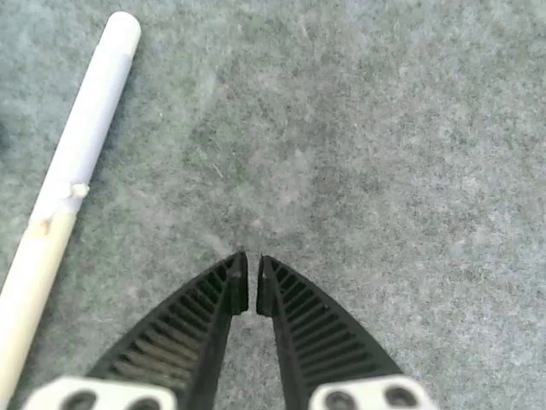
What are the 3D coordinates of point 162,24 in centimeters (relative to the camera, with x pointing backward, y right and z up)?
(-14.6, -4.5, 6.8)

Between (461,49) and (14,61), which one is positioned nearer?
(14,61)

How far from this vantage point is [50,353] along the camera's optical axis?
0.123 meters

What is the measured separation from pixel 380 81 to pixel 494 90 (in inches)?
2.48

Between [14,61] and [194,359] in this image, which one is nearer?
[194,359]

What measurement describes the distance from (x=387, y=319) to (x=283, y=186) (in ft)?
0.229

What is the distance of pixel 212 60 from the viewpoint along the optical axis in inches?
5.89

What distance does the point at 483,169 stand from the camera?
0.182 meters

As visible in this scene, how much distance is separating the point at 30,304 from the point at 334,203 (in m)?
0.110

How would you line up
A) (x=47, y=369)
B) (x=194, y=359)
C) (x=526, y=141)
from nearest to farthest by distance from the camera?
1. (x=194, y=359)
2. (x=47, y=369)
3. (x=526, y=141)

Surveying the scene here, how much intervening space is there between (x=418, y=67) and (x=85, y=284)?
16.4cm

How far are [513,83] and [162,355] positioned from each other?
0.665 ft

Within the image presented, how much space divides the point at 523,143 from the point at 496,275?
0.068 metres

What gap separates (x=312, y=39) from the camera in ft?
0.536

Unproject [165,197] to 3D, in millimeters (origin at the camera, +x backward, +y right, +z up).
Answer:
(-138, -42, 3)

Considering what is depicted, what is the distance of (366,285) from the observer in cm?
15.8

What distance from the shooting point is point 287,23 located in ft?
0.528

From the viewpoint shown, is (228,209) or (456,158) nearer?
(228,209)

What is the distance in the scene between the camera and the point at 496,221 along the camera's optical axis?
0.181 metres

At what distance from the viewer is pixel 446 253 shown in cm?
17.1

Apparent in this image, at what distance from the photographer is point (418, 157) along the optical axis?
17.2 cm

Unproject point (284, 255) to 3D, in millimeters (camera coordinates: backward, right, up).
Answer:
(-149, 1, -20)

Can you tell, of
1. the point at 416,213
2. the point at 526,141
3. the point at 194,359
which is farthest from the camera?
the point at 526,141
